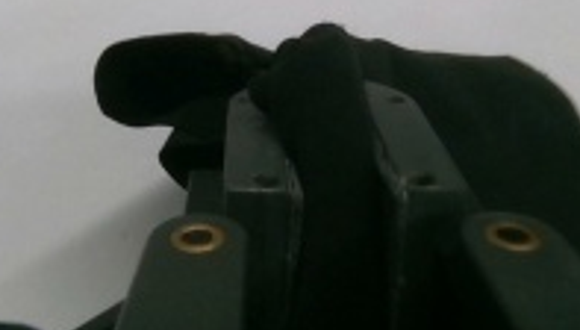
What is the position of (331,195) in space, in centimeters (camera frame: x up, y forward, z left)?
(-0.4, 8.6, -0.5)

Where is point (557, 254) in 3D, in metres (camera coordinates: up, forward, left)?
(-0.009, 0.070, -0.028)

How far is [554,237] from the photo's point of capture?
7.3 cm

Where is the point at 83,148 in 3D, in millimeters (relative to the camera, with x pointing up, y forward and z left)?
(4, 167, 55)

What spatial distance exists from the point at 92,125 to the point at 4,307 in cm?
5.3

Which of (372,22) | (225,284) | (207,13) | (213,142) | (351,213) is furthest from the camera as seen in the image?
(372,22)

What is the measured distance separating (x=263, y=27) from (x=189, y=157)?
85 millimetres

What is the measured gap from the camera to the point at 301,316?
0.080 m

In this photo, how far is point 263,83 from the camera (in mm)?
111

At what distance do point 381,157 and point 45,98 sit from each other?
4.55 inches

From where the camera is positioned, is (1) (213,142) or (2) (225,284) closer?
(2) (225,284)

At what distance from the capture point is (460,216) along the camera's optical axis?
0.079 m

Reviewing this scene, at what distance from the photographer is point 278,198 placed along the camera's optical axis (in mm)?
80

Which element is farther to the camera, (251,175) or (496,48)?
(496,48)

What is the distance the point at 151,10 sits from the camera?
198mm

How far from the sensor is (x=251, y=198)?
0.080 meters

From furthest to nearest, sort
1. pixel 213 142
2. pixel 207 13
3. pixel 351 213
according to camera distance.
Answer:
pixel 207 13, pixel 213 142, pixel 351 213

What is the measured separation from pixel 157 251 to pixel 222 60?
7.1cm

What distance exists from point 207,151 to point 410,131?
51 mm

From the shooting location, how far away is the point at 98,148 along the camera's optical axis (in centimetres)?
16.8

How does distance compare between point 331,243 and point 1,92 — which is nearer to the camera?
point 331,243

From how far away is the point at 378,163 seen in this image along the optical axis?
89 millimetres

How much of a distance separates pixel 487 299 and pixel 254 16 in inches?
6.27
